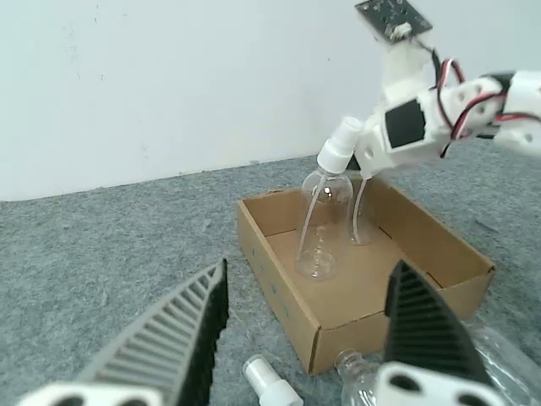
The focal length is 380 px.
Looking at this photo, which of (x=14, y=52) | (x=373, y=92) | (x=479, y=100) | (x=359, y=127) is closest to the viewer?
(x=479, y=100)

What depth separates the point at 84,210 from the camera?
41.9 centimetres

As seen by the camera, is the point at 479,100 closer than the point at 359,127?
Yes

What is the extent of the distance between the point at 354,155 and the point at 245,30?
0.755 feet

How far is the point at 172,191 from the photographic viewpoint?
0.456 meters

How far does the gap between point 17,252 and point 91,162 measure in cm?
12.8

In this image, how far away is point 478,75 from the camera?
59.7 centimetres

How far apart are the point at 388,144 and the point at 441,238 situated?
0.126m

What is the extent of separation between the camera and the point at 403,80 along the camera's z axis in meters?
0.259

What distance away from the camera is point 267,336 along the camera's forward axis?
28.8 cm

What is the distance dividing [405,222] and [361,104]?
0.771 ft

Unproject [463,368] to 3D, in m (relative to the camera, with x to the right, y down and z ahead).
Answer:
(0.039, 0.033, 0.078)

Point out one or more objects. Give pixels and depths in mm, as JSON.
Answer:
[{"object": "capped bottle", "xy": [325, 221], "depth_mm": 325}, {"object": "box", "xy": [279, 278], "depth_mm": 276}]

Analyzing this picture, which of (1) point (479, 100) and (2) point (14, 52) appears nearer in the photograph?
(1) point (479, 100)

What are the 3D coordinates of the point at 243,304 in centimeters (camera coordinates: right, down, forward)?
(-2.2, 8.2, 31.4)

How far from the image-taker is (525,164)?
1.806 ft

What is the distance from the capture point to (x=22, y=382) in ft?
0.830

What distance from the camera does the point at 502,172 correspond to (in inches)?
20.76
